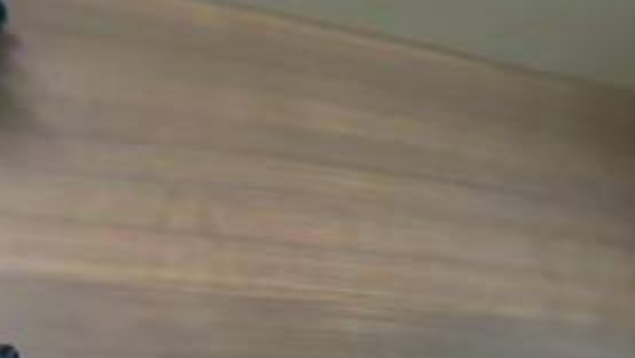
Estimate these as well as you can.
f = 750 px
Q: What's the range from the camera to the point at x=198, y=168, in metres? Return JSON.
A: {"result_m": 0.671}
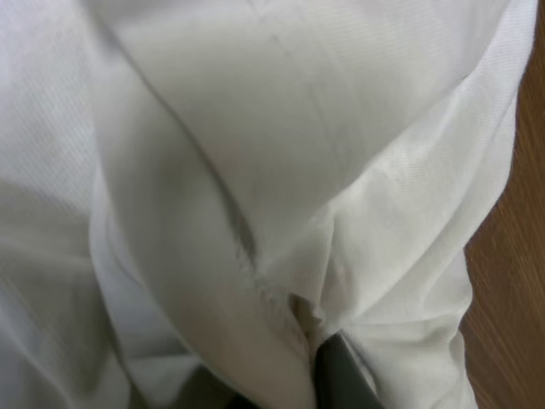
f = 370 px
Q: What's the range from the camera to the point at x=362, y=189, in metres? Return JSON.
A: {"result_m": 0.111}
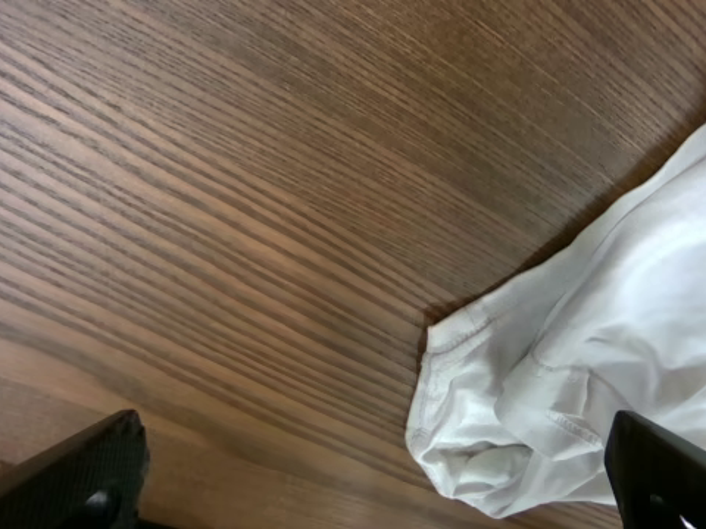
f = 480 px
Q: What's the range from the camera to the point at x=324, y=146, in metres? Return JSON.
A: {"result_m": 0.167}
